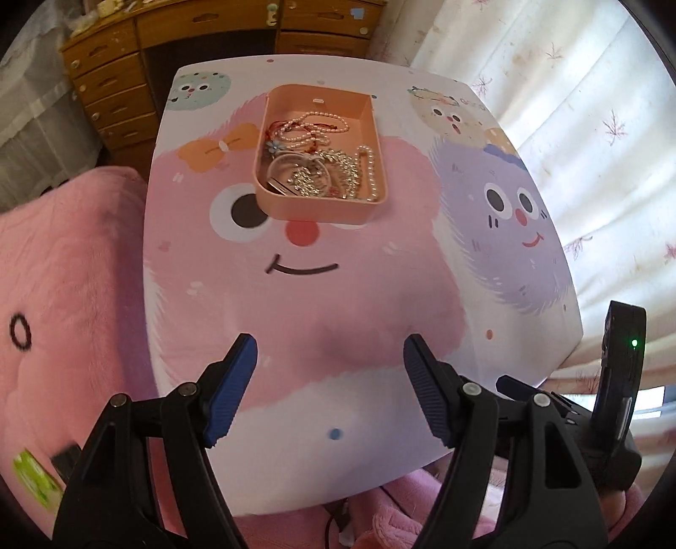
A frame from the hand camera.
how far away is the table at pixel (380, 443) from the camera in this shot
212 millimetres
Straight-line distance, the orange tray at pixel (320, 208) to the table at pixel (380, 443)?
240 millimetres
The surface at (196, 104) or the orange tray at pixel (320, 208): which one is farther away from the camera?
the surface at (196, 104)
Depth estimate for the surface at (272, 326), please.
228 millimetres
